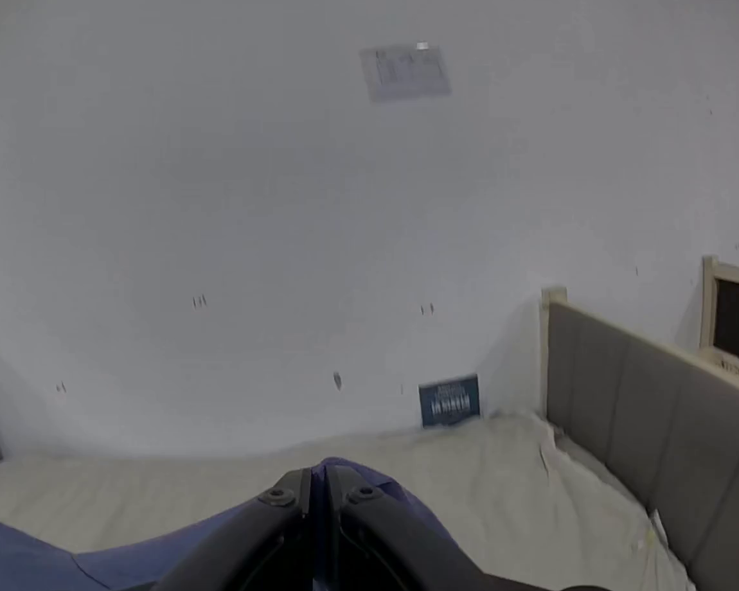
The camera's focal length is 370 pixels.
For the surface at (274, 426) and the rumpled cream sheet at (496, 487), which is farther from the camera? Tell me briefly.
Farther: the surface at (274, 426)
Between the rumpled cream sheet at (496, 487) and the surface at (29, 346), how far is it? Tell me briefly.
~1.507 metres
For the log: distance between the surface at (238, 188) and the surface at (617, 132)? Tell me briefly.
Around 1.166 metres.
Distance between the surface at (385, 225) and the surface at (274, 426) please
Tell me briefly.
It comes to 0.655 metres.
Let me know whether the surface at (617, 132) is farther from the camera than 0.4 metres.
yes
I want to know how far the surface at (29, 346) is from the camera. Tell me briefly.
Around 0.901 metres.
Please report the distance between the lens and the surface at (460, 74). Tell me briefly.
That's 0.879 metres.
